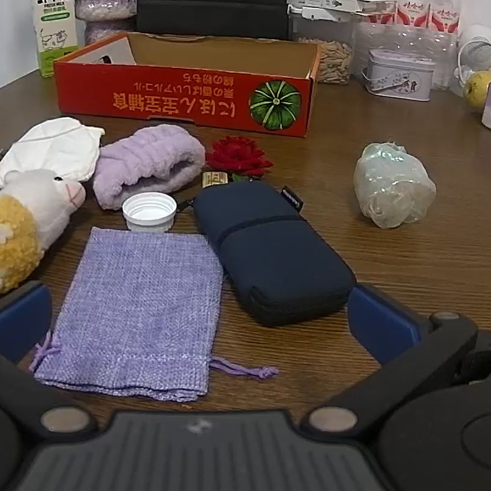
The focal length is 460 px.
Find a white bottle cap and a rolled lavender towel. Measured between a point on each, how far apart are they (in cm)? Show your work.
White bottle cap: pixel (149, 212), depth ≈ 34.1 cm
Rolled lavender towel: pixel (149, 163), depth ≈ 35.8 cm
Offset across the image ≈ 3.7 cm
Depth offset = 35.8 − 34.1 = 1.7 cm
Distance = √(offset across the image² + depth offset²) = √(3.7² + 1.7²) = 4.1 cm
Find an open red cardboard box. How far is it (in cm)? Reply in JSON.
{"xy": [185, 99], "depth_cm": 52.3}
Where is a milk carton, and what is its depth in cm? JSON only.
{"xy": [52, 10], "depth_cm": 71.8}
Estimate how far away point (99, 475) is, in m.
0.044
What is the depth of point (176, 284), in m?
0.282
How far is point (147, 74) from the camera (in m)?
0.522
